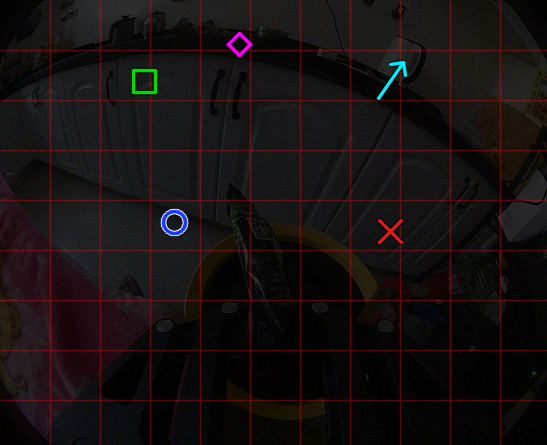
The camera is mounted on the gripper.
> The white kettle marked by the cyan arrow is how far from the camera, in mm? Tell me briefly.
It's roughly 528 mm from the lens.
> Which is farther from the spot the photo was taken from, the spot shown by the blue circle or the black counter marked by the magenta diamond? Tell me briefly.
The spot shown by the blue circle is further away.
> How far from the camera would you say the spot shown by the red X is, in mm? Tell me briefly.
About 687 mm from the camera.
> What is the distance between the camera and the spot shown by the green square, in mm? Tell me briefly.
Maybe 425 mm.
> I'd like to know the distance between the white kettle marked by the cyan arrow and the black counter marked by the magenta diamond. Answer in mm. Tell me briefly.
~649 mm
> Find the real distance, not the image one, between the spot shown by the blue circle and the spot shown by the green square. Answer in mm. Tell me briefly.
Close to 614 mm.
